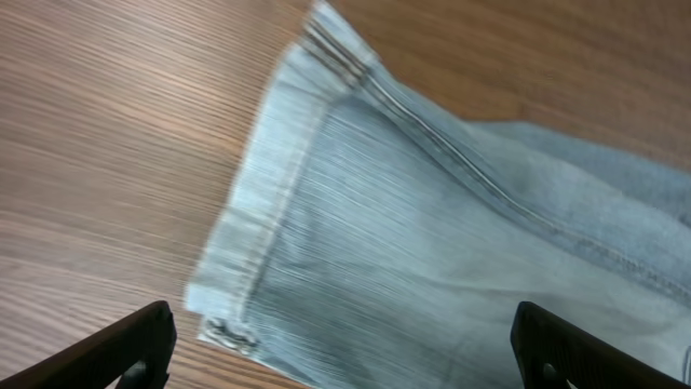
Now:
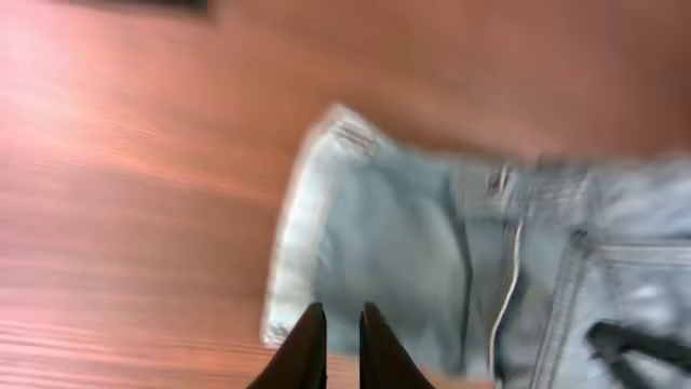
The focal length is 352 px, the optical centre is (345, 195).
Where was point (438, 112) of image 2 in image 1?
[648, 136]
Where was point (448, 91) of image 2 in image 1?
[669, 106]
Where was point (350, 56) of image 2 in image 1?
[534, 52]
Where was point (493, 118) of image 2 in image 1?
out of view
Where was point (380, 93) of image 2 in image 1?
[568, 103]
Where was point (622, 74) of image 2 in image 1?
out of view
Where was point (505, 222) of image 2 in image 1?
out of view
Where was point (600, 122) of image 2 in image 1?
out of view
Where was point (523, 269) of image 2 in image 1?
out of view
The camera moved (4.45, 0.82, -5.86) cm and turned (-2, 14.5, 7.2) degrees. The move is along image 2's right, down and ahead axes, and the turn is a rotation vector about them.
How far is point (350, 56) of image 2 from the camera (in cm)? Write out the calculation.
In image 1: (534, 52)
Lens distortion: small
Without the rotation = (534, 52) rotated by (2, -14.5, -7.2) degrees = (415, 35)
Disparity in x = 415 - 350 = 65 px
Pixels from centre = 415 - 345 = 70 px
Depth = (focal length * move right - pixels from centre * move ahead) / disparity = (352 * 4.45 - 70 * (-5.86)) / 65 = (1566.4 - (-410.2)) / 65 = 1976.6 / 65 = 30.4 cm
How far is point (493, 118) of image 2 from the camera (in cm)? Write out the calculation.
In image 1: out of view, so can't triangulate
Estimated depth ~ 35.8 cm
